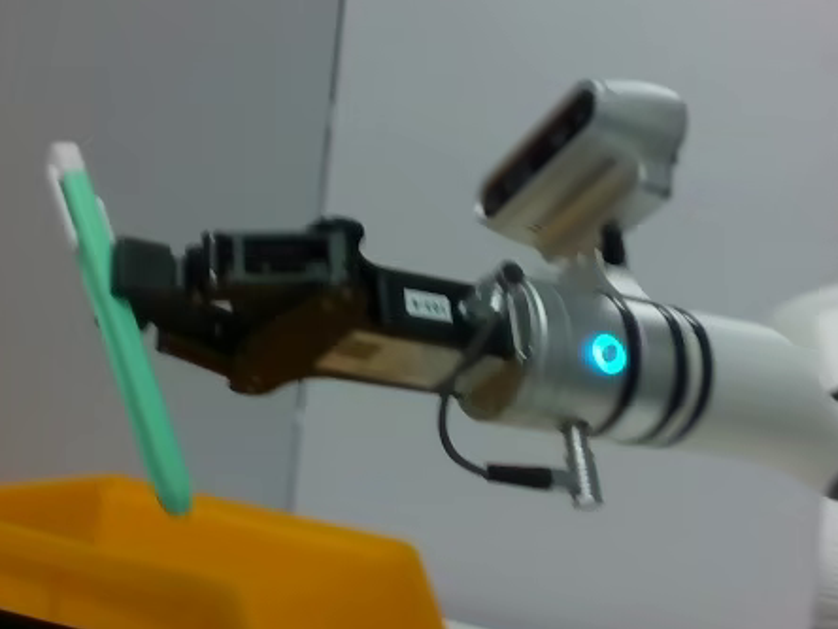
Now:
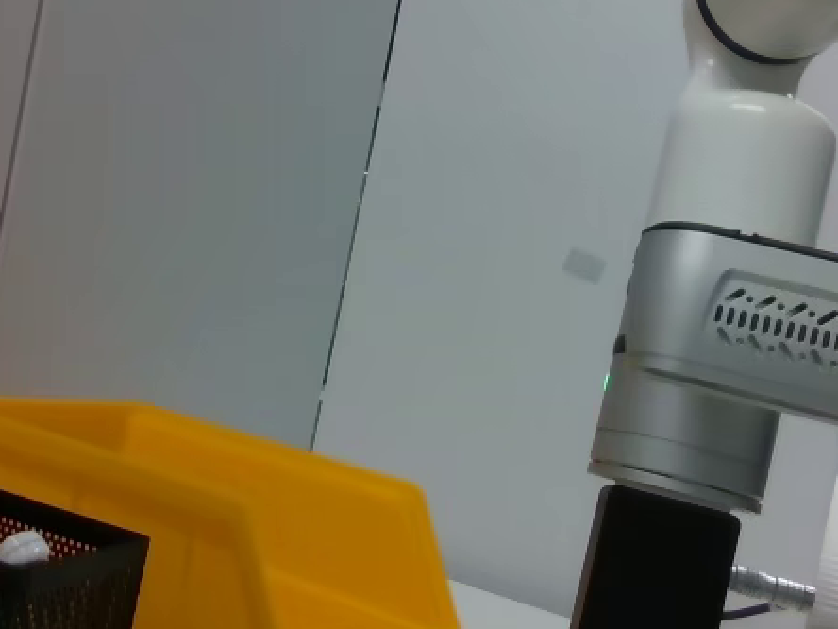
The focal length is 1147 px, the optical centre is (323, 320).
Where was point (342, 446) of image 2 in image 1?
[324, 491]
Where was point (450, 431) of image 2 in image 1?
[432, 467]
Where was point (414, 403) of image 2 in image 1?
[393, 441]
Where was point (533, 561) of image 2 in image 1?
[528, 594]
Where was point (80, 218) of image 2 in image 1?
[36, 288]
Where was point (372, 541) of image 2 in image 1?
[369, 606]
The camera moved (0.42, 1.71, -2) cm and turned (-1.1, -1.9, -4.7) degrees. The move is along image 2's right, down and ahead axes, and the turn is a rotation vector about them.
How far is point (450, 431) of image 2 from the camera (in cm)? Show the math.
Match in image 1: (432, 467)
Lens distortion: small
With the camera's turn undone = (432, 467) rotated by (1.1, 1.9, 4.7) degrees = (459, 455)
Disparity in y = 455 - 431 = 24 px
Pixels from centre = 455 - 320 = 135 px
Depth = (focal length · move down - pixels from centre · move ahead) / disparity = (1147 · 1.71 - 135 · (-2)) / 24 = (1961.37 - (-270)) / 24 = 2231.37 / 24 = 93.0 cm
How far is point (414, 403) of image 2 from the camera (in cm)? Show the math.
Match in image 1: (393, 441)
Lens distortion: small
With the camera's turn undone = (393, 441) rotated by (1.1, 1.9, 4.7) degrees = (422, 426)
Disparity in y = 426 - 403 = 23 px
Pixels from centre = 426 - 320 = 106 px
Depth = (focal length · move down - pixels from centre · move ahead) / disparity = (1147 · 1.71 - 106 · (-2)) / 23 = (1961.37 - (-212)) / 23 = 2173.37 / 23 = 94.5 cm
